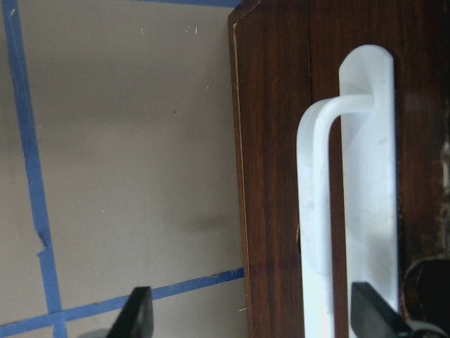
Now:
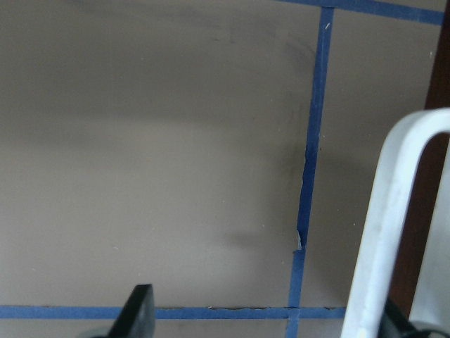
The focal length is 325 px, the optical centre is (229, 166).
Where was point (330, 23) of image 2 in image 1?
[15, 8]
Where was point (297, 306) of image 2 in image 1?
[60, 310]
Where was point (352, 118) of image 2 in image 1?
[70, 104]
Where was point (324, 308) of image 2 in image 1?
[93, 304]
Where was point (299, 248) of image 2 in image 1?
[43, 249]
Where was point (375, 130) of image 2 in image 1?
[101, 113]
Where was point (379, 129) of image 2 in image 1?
[104, 111]
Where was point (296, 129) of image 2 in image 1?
[3, 124]
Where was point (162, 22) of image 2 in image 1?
out of view
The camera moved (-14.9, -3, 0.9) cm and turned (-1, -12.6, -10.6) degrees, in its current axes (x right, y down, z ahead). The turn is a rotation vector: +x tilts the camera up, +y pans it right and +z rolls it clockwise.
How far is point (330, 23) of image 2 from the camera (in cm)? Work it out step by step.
Match in image 1: (15, 8)
Lens distortion: small
Without the rotation = (15, 8) rotated by (1, 12.6, 10.6) degrees = (133, -10)
Disparity in x = 133 - 330 = -197 px
Pixels from centre = 133 - 229 = -96 px
Depth = (focal length * move right - pixels from centre * move ahead) / disparity = (325 * (-14.9) - (-96) * 0.9) / (-197) = (-4842.5 - (-86.4)) / (-197) = -4756.1 / (-197) = 24.1 cm
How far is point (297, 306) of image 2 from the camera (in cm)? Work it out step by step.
Match in image 1: (60, 310)
Lens distortion: small
Without the rotation = (60, 310) rotated by (1, 12.6, 10.6) degrees = (123, 267)
Disparity in x = 123 - 297 = -174 px
Pixels from centre = 123 - 229 = -106 px
Depth = (focal length * move right - pixels from centre * move ahead) / disparity = (325 * (-14.9) - (-106) * 0.9) / (-174) = (-4842.5 - (-95.4)) / (-174) = -4747.1 / (-174) = 27.3 cm
